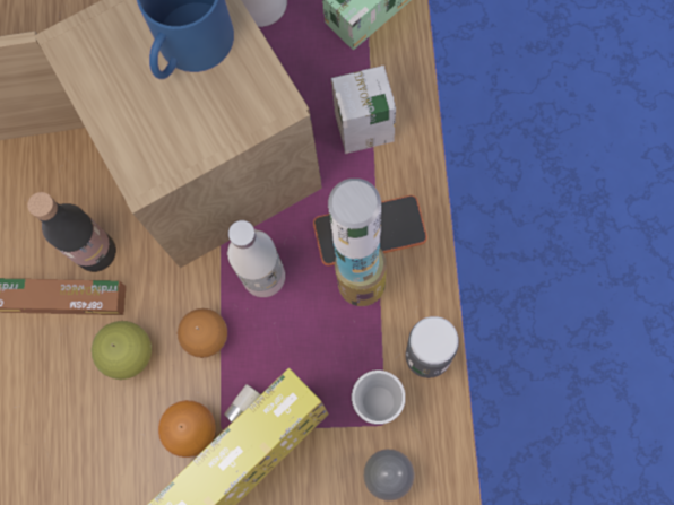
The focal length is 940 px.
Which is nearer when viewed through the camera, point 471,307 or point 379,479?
point 379,479

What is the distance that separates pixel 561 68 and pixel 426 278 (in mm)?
1239

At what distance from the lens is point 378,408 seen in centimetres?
127.8

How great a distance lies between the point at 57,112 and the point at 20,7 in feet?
0.77

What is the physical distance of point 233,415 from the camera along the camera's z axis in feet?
4.14

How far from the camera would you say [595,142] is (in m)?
2.32

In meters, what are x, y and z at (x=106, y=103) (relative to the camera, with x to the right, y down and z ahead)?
(-0.270, -0.175, 1.112)

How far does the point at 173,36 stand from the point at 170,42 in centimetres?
1.8

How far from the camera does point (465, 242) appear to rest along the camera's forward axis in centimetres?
226.9

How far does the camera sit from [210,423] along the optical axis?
123.8cm

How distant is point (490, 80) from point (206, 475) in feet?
5.09

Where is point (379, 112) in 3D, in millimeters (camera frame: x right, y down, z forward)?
(56, -186, 1255)

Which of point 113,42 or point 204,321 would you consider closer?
point 113,42

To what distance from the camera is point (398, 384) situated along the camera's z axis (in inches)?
47.84

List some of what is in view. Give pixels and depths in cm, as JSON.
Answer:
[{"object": "jar", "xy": [431, 347], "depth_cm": 115.5}, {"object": "bottle", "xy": [74, 233], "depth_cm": 119.8}, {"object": "box", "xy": [364, 109], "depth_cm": 125.6}]

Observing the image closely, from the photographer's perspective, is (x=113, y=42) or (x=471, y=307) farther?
(x=471, y=307)

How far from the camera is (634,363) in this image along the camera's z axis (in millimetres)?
2183

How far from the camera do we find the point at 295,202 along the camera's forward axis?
1357mm
